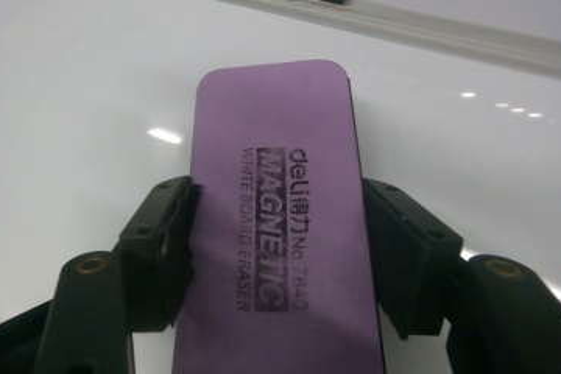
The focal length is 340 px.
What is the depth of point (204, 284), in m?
0.083
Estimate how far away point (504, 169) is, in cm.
12.1
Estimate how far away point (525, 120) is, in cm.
12.7
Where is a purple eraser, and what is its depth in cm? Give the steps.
Position in the image: (278, 317)
Edges: (195, 217), (363, 217)
Size in pixels = 363 - 195 = 168 px
Physical size ≈ 4.2 cm
Depth = focal length × physical size / size in pixels = 340 × 4.2 / 168 = 8.5 cm
